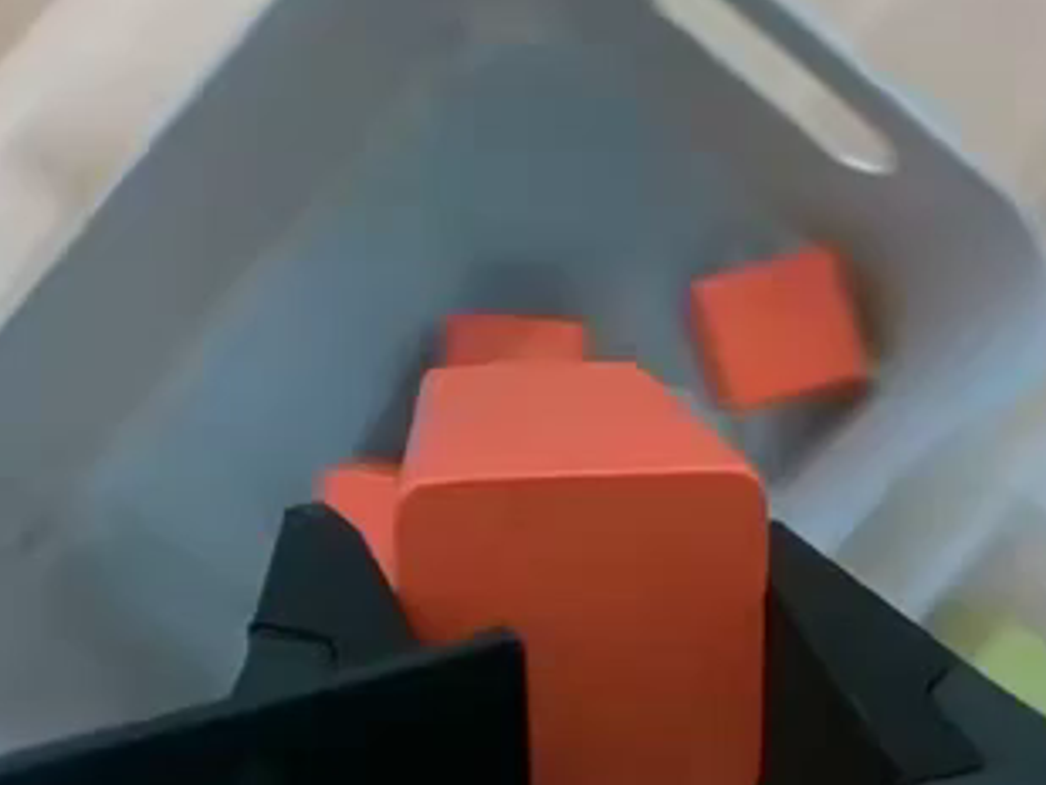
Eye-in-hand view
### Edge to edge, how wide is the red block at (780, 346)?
3.4 centimeters.

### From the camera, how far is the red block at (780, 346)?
23.3 centimeters.

